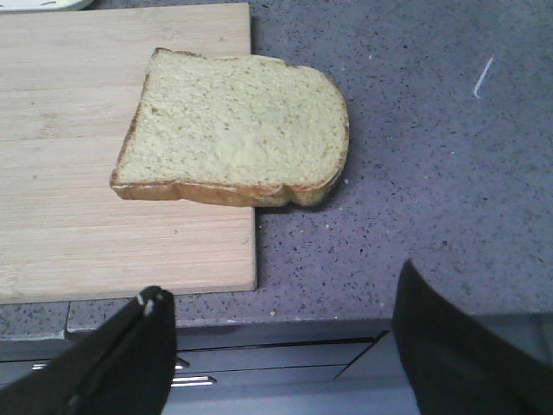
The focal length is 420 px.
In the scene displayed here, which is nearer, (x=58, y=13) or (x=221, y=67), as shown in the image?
(x=221, y=67)

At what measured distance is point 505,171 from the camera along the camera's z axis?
0.29 m

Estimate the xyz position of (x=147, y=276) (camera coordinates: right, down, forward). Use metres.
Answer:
(-0.073, 0.046, 0.248)

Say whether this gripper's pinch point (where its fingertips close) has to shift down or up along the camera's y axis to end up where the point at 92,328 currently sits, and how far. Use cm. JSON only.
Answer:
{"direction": "down", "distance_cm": 4.4}

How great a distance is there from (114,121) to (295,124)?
0.13m

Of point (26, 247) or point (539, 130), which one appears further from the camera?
point (539, 130)

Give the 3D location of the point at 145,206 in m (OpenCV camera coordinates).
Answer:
(-0.081, 0.006, 0.270)

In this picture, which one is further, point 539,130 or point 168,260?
point 539,130

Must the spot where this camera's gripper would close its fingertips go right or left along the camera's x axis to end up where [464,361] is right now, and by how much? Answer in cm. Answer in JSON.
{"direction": "right", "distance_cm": 3.2}

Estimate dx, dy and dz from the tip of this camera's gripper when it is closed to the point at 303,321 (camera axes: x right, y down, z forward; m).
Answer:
(0.014, 0.040, 0.133)

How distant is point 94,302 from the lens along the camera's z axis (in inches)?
10.04

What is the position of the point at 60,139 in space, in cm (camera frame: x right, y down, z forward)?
(-14.7, -4.0, 29.4)

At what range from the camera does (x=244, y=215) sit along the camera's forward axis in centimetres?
26.6

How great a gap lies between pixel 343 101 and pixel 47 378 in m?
0.25

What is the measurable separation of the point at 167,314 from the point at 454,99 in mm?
289

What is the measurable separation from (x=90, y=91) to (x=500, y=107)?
0.30 m

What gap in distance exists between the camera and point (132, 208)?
0.883 ft

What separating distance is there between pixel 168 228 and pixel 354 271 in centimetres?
11.7

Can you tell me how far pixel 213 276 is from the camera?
9.70 inches

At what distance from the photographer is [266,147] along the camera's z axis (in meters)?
0.27

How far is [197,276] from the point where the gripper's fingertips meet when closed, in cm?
14.0

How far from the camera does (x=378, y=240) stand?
27.2 cm

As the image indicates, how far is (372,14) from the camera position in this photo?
37.1cm

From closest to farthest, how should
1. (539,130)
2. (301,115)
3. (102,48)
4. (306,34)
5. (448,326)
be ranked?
1. (448,326)
2. (301,115)
3. (539,130)
4. (102,48)
5. (306,34)

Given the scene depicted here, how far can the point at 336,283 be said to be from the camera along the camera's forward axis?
0.26m

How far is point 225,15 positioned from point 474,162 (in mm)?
223

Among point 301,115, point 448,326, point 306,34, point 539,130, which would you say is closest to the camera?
point 448,326
